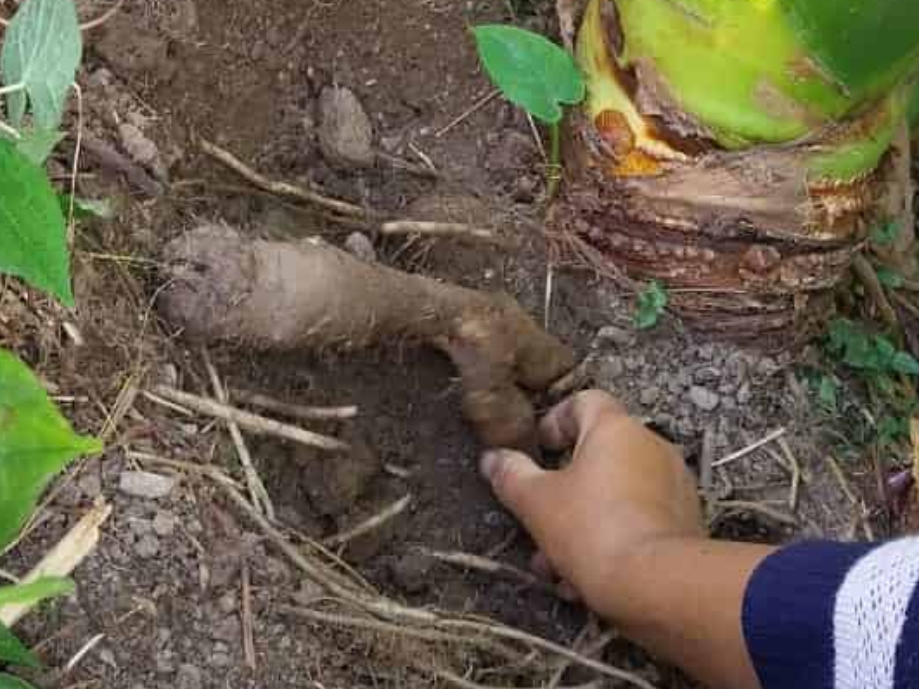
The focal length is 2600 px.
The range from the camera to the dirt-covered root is 1.022 m.
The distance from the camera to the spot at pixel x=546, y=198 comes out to 1.123 m.
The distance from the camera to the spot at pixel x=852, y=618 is 0.990 m.
